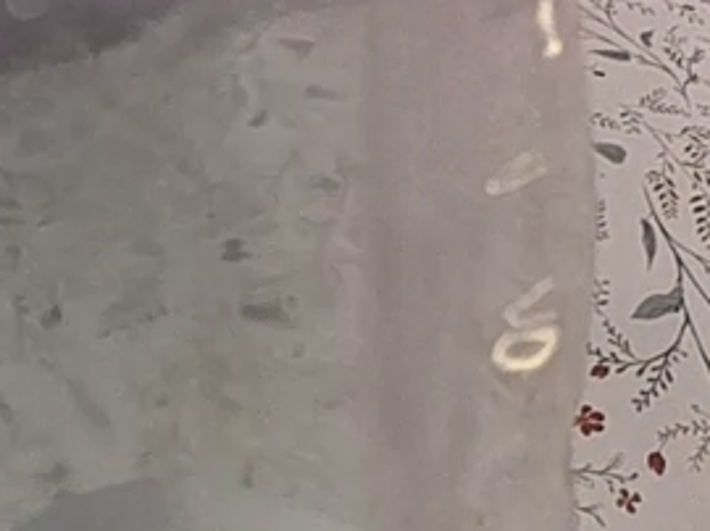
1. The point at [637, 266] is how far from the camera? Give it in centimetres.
Roughly 49.1 cm.
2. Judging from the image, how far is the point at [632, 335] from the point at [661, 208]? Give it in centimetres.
Roughly 10.6 cm.
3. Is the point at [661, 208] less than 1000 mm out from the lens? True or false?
True.
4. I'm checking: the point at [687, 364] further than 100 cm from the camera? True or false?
False.
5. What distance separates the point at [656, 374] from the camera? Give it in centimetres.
Roughly 43.9 cm.
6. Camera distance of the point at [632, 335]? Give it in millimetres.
Roughly 457 mm.
